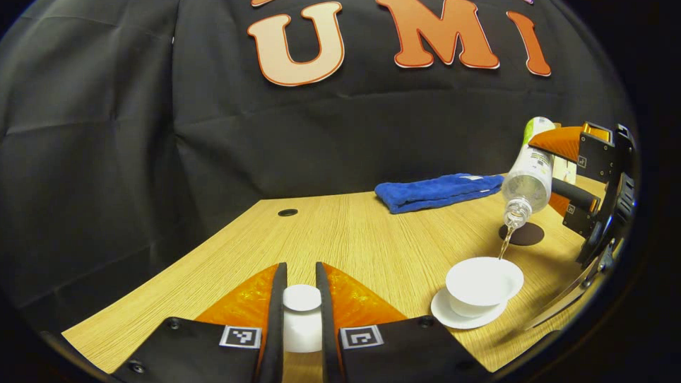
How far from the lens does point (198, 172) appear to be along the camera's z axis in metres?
0.676

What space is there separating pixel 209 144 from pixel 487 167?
3.169ft

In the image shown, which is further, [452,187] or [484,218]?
[452,187]

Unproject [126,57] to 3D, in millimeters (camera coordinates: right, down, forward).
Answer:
(-596, -430, 306)

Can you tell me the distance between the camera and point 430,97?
577 millimetres

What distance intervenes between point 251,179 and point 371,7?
79.2cm

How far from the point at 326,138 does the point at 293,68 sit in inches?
10.88

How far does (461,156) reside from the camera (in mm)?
652

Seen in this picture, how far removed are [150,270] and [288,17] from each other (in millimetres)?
1011

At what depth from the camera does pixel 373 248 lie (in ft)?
1.418

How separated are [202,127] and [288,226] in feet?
1.575

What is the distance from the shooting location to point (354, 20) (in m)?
0.505

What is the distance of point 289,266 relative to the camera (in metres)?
0.379

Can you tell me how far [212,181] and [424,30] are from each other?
0.918 m

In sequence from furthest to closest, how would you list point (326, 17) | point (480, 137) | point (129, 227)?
point (480, 137)
point (326, 17)
point (129, 227)

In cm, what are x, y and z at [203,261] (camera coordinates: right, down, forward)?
(-26.8, 17.1, 37.9)

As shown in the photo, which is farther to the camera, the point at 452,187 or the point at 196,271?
the point at 452,187

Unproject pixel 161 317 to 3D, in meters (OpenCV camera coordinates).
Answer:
(-0.232, 0.216, 0.193)

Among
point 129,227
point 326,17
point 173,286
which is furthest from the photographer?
point 326,17

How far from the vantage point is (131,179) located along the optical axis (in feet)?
1.362

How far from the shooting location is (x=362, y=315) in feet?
0.312

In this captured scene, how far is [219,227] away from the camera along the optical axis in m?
0.779
